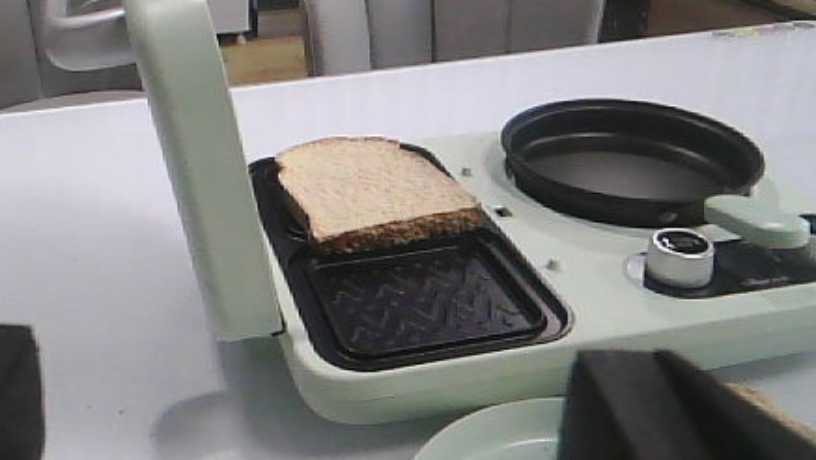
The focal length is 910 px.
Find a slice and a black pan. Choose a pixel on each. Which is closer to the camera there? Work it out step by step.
Slice: at (365, 193), depth ≈ 56.6 cm
Black pan: at (617, 161), depth ≈ 64.3 cm
Compare the depths: 56.6 < 64.3
Closer to the camera: slice
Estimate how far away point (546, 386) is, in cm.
46.1
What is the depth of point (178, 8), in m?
0.331
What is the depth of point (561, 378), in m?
0.460
